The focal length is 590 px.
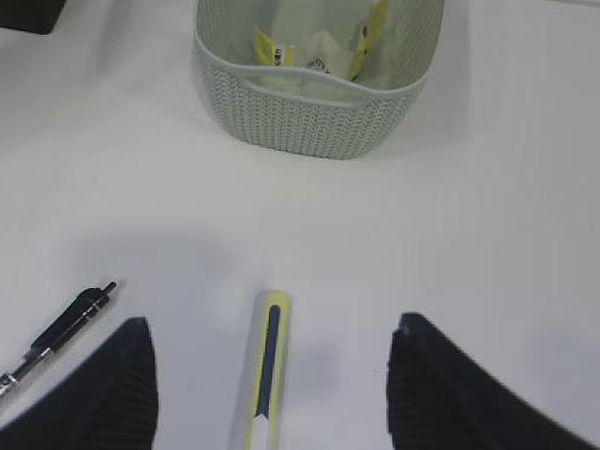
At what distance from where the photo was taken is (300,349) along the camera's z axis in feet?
1.165

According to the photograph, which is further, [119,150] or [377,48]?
[377,48]

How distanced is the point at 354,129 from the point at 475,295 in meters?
0.132

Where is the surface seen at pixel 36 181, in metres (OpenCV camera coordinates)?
(-0.178, -0.029, 0.392)

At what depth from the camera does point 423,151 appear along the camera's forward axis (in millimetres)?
434

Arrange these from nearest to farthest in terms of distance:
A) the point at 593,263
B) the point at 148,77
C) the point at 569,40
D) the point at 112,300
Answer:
1. the point at 112,300
2. the point at 593,263
3. the point at 148,77
4. the point at 569,40

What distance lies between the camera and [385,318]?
370 mm

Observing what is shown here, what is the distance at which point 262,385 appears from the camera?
13.15 inches

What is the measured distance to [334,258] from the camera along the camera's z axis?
0.386 meters

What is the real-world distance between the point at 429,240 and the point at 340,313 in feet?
0.269

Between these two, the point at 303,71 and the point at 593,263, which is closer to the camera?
the point at 303,71

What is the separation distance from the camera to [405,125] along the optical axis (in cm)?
44.4

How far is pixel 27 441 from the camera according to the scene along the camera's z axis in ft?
0.246

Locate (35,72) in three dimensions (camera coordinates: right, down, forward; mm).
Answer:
(-200, -115, 436)

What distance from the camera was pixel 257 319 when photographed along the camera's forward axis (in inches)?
14.22

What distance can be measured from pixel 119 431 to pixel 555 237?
1.234ft

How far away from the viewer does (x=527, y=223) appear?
0.413 m

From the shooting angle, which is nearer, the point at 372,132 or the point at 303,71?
the point at 303,71

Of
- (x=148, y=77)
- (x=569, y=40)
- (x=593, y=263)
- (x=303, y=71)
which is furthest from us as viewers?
(x=569, y=40)

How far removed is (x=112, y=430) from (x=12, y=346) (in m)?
0.287

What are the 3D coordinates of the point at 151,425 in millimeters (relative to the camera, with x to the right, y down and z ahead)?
(-29, 39, 114)

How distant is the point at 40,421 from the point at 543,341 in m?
0.350

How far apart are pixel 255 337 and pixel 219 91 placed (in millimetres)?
155
